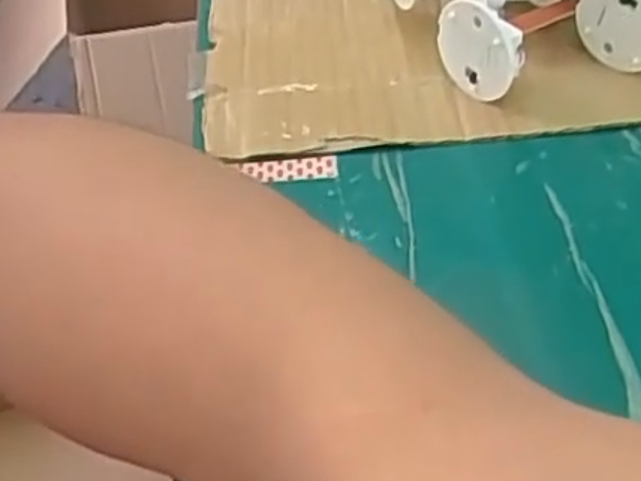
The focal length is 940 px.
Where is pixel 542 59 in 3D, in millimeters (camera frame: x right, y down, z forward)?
(92, -75, 380)

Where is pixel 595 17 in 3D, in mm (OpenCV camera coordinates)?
(108, -88, 361)

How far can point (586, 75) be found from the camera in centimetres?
36.5

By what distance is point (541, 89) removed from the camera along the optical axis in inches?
14.14

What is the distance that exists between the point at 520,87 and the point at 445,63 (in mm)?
30

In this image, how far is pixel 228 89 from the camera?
0.377 m

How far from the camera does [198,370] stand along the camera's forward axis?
0.537 feet

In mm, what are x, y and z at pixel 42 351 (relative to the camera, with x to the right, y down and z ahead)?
(-64, 25, 224)

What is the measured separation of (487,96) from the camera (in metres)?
0.353

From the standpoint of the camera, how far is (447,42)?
0.356 m

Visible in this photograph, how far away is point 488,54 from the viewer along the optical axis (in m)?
0.340

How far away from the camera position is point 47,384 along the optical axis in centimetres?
22.9

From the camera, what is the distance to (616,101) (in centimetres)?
34.8
